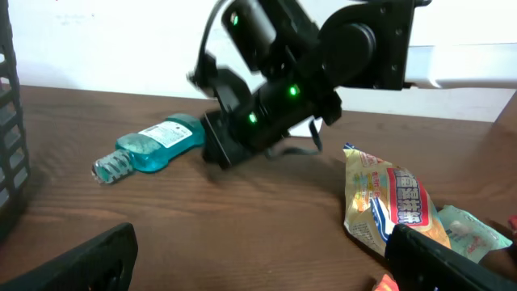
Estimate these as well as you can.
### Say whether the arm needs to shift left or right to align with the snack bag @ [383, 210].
right

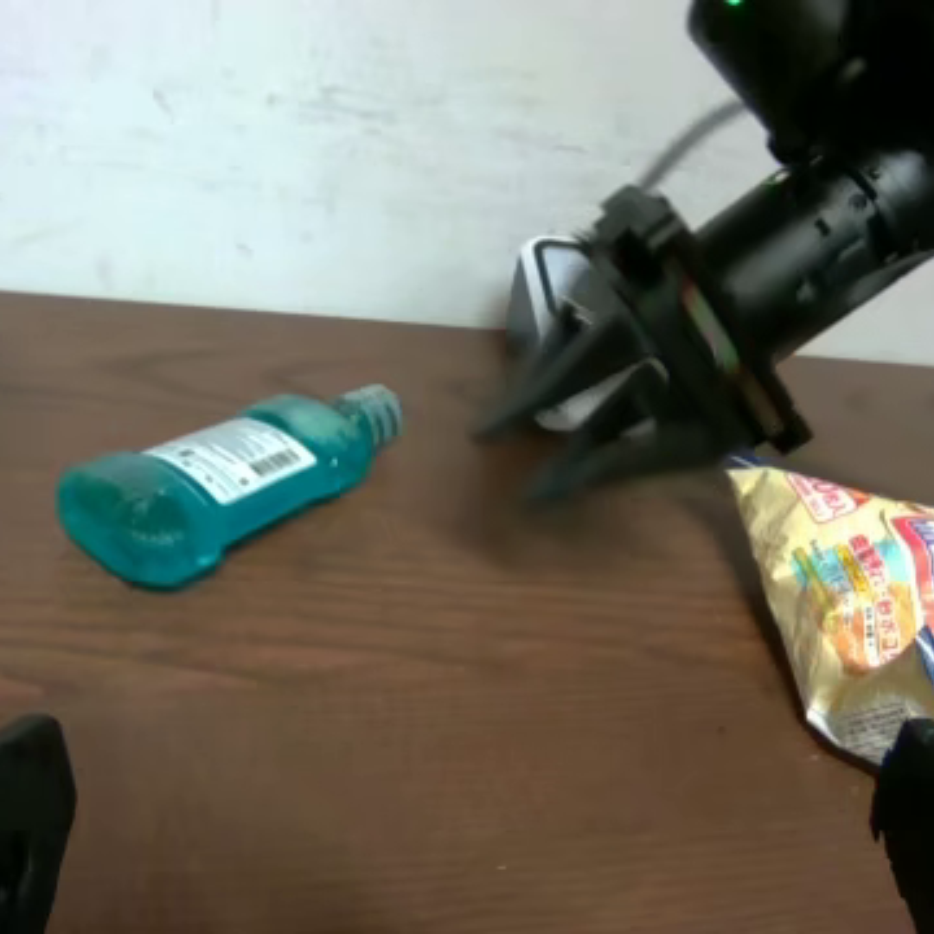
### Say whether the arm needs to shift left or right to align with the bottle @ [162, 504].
left

